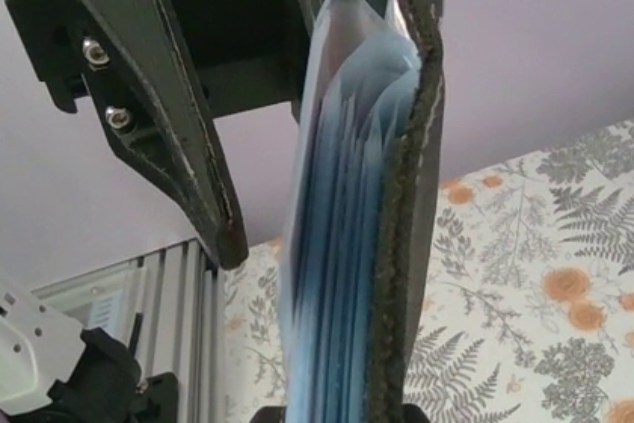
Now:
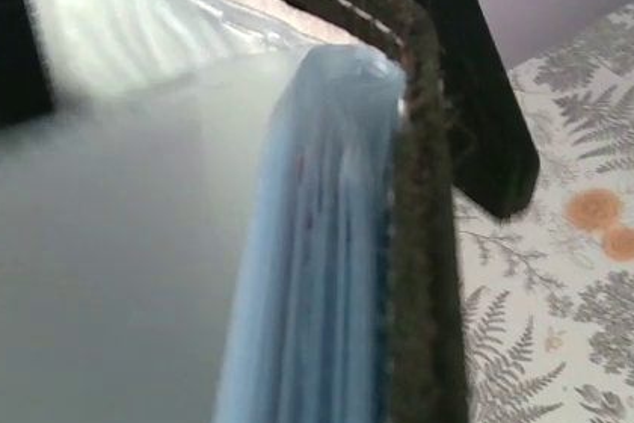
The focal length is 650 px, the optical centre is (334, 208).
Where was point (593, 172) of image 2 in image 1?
[572, 255]
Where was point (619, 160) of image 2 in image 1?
[595, 248]
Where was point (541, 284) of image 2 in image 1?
[511, 338]
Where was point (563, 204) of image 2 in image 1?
[542, 276]
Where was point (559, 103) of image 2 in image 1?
[553, 192]
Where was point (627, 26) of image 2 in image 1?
[622, 139]
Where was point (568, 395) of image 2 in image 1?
out of view
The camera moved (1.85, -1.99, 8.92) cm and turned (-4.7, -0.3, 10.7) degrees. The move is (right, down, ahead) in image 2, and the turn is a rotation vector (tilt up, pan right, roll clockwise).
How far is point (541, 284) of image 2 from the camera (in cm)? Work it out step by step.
Match in image 1: (511, 338)
Lens distortion: small
Corrected for the turn = (511, 338) rotated by (4.7, 0.3, -10.7) degrees = (529, 249)
Shift in y = 249 − 284 = -35 px
Pixels from centre = 249 − 208 = 41 px
Depth = (focal length × move down − pixels from centre × move ahead) ÷ shift = (650 × (-1.99) − 41 × 8.92) ÷ (-35) = (-1293.5 − 365.72) ÷ (-35) = -1659.22 ÷ (-35) = 47.4 cm
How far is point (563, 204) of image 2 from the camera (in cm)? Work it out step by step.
Match in image 1: (542, 276)
Lens distortion: small
Corrected for the turn = (542, 276) rotated by (4.7, 0.3, -10.7) degrees = (549, 183)
Shift in y = 183 − 204 = -21 px
Pixels from centre = 183 − 208 = -25 px
Depth = (focal length × move down − pixels from centre × move ahead) ÷ shift = (650 × (-1.99) − (-25) × 8.92) ÷ (-21) = (-1293.5 − (-223)) ÷ (-21) = -1070.5 ÷ (-21) = 51.0 cm
